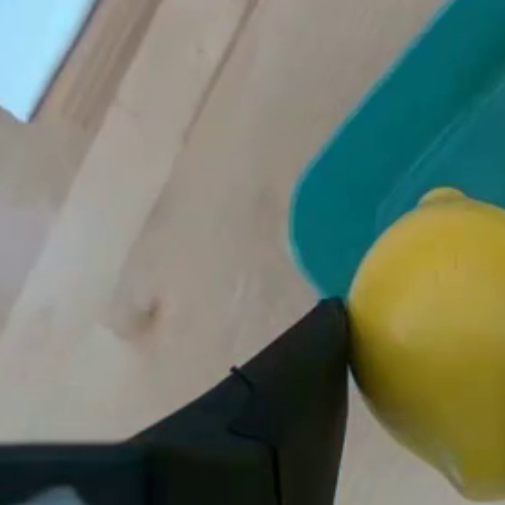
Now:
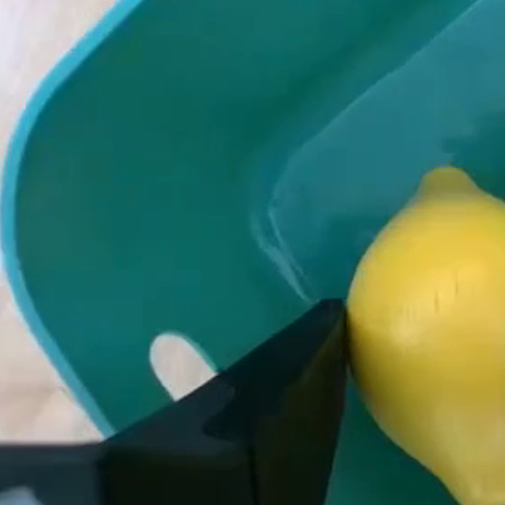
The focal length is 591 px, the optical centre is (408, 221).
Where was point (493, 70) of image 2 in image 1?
[501, 140]
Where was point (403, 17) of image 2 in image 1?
[448, 120]
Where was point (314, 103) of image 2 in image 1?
[406, 173]
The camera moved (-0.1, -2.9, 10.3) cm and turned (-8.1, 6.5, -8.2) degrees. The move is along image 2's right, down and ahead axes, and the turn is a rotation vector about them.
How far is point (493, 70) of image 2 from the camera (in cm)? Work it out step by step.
Same point in image 1: (501, 140)
Lens distortion: small
Corrected for the turn = (501, 140) rotated by (8.1, -6.5, 8.2) degrees = (452, 64)
Parallax in x = 452 - 493 = -41 px
Pixels from centre = 452 - 408 = 44 px
Depth = (focal length × move right - pixels from centre × move ahead) / parallax = (591 × (-0.1) - 44 × 10.3) / (-41) = (-59.1 - 453.2) / (-41) = -512.3 / (-41) = 12.5 cm
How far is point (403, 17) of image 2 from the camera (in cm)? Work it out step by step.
Same point in image 1: (448, 120)
Lens distortion: small
Corrected for the turn = (448, 120) rotated by (8.1, -6.5, 8.2) degrees = (402, 34)
Parallax in y = 34 - 17 = 17 px
Pixels from centre = 34 - 221 = -187 px
Depth = (focal length × move down - pixels from centre × move ahead) / parallax = (591 × (-2.9) - (-187) × 10.3) / 17 = (-1713.9 - (-1926.1)) / 17 = 212.2 / 17 = 12.5 cm
